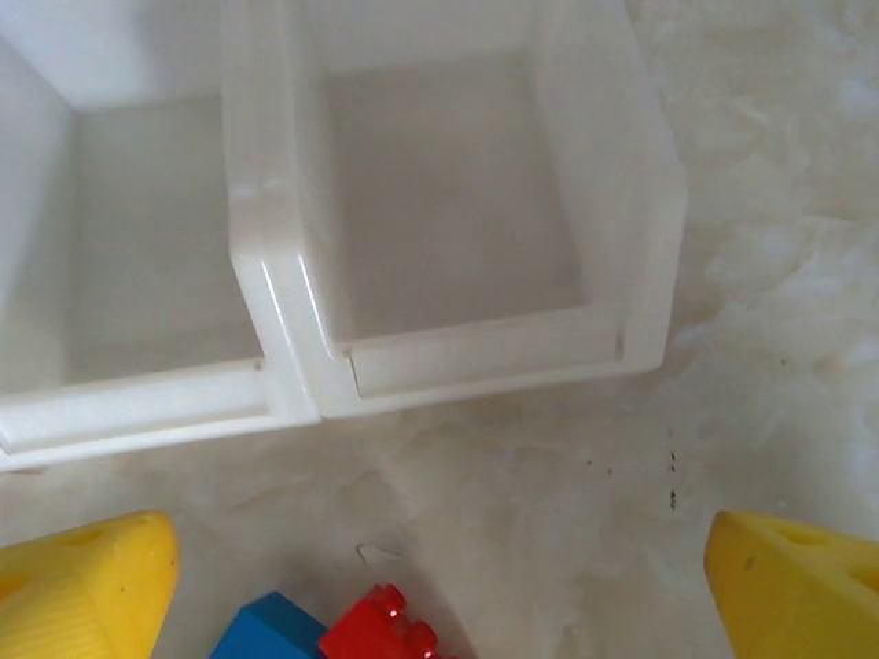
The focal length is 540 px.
Seen through the back of a slide of this image, which side holds the blue cube located at (x=269, y=630), right or left?
right
Suppose a hand presses on the camera-view left side of the blue cube located at (x=269, y=630) and shoves it sideways; will the blue cube located at (x=269, y=630) go toward the gripper or away from the gripper?
toward the gripper
